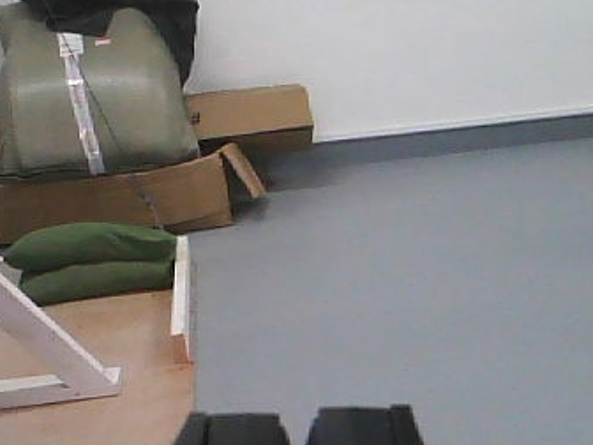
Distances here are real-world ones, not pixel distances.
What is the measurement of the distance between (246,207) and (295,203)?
0.178 metres

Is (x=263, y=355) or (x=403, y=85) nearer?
(x=263, y=355)

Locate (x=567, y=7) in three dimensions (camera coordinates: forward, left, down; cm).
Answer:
(340.3, -104.1, -82.4)

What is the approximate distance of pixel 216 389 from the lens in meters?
1.956

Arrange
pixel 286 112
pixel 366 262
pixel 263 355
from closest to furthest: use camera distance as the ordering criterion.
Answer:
pixel 263 355
pixel 366 262
pixel 286 112

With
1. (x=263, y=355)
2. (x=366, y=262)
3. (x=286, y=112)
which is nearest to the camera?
(x=263, y=355)

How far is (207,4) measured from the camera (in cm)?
325.3

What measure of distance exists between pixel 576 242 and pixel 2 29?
202.9 centimetres

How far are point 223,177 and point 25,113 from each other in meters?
0.652

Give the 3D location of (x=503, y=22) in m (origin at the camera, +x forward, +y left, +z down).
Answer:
(3.392, -0.797, -0.769)

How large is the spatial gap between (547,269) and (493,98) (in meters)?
1.260

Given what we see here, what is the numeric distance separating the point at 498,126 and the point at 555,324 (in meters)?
1.566

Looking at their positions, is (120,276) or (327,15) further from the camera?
(327,15)

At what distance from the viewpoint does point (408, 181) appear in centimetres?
327.0

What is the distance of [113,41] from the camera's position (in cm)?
288.1

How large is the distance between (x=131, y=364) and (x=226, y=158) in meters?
1.039

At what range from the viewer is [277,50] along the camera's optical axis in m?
3.342

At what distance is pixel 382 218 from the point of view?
291.6 cm

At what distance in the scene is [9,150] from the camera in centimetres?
274.0

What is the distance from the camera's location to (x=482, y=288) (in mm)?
2340

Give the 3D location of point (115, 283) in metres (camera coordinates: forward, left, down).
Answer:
(2.433, 0.505, 0.171)

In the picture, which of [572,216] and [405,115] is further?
[405,115]

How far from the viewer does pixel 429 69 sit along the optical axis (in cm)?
343.4
